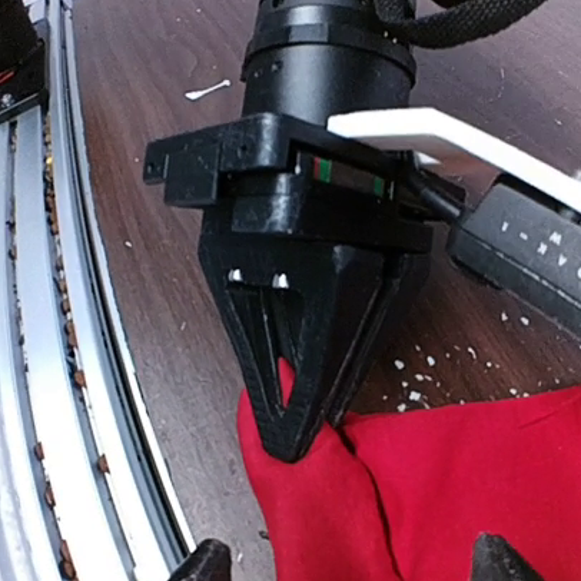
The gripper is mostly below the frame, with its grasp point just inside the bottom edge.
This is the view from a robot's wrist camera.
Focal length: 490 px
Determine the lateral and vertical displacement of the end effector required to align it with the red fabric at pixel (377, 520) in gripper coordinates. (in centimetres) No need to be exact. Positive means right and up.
[1, -4]

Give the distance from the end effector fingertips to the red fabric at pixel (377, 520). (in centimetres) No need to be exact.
6

